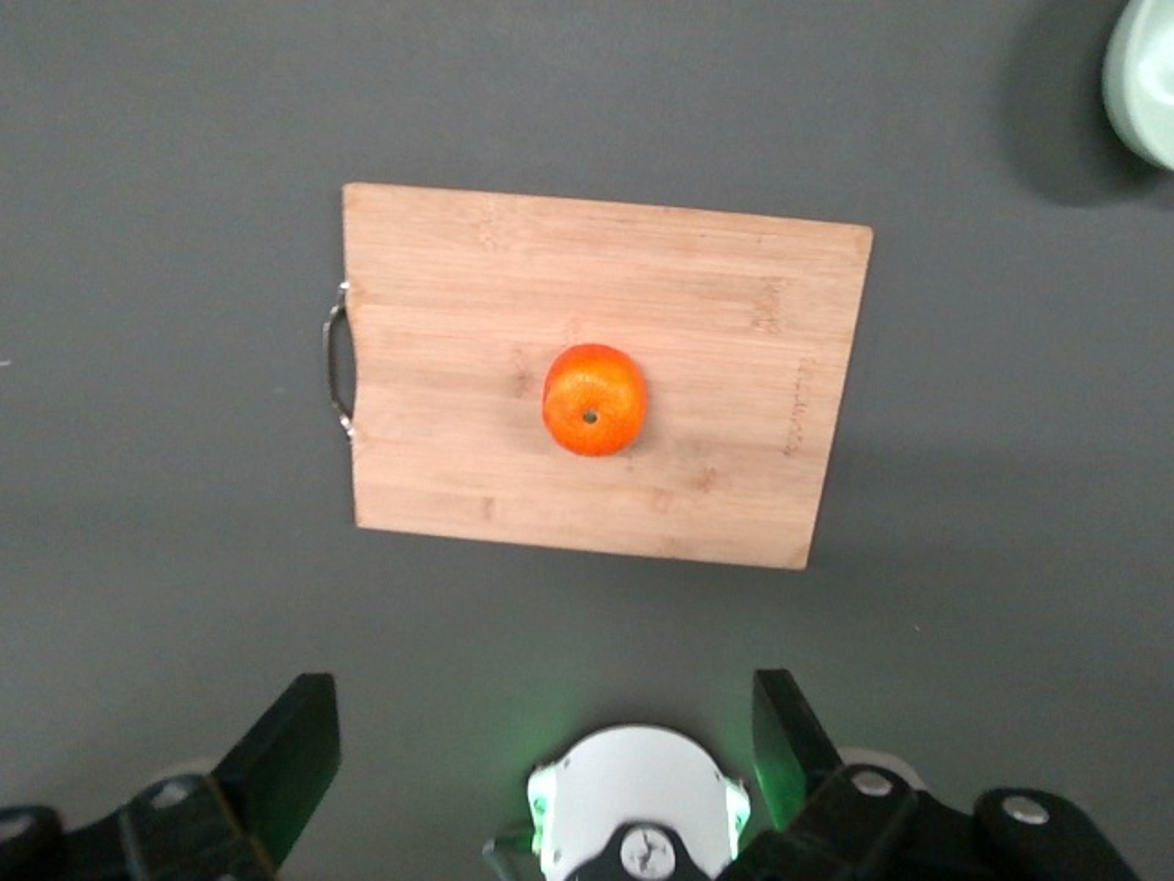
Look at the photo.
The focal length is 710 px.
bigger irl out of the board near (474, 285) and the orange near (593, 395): the board
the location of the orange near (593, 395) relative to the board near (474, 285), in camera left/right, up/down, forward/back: 3.0 inches to the right, 2.9 inches down and 1.4 inches back
